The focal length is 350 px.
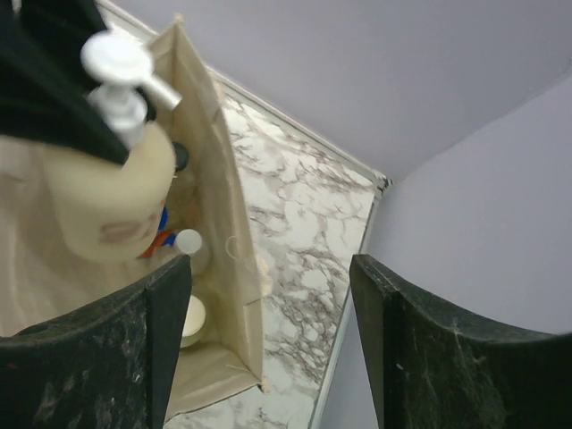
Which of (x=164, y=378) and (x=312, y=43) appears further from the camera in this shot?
(x=312, y=43)

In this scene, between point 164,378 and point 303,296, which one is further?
point 303,296

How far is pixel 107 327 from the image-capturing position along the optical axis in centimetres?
7.7

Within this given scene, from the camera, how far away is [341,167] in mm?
777

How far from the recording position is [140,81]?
165 mm

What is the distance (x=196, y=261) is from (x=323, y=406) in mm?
353

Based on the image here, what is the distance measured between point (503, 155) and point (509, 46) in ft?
0.523

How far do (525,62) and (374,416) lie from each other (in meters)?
0.568

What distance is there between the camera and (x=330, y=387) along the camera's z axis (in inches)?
24.15

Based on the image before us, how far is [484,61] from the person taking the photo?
1.748ft

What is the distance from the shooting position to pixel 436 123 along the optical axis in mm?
659

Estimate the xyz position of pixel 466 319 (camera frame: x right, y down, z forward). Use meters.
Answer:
(0.040, 0.023, 0.078)

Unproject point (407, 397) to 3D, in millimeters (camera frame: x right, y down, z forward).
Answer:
(29, 44, 84)

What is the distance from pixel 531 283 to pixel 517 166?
195mm

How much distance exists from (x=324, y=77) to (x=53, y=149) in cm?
55.0

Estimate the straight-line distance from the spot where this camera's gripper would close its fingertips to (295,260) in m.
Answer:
0.511

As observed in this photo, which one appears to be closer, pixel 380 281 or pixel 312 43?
pixel 380 281

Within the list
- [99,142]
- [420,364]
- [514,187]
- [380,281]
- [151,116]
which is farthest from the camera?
[514,187]

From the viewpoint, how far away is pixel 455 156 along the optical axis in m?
0.664

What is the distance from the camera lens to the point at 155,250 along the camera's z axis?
1.517 ft

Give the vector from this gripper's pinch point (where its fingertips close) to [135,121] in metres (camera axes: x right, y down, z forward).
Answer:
(-0.076, -0.069, 0.041)

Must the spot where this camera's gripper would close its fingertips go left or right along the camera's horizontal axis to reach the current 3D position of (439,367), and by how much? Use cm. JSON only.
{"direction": "right", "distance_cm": 3.6}

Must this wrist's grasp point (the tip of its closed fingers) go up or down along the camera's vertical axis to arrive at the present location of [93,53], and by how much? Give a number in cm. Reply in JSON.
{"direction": "up", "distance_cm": 9.1}

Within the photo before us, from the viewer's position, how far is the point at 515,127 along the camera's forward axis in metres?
0.557

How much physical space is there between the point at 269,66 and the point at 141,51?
55.4cm

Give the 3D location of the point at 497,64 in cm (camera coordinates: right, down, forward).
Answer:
(32.0, -23.1, 53.0)

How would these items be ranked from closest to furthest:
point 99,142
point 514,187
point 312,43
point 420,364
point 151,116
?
point 420,364
point 99,142
point 151,116
point 514,187
point 312,43
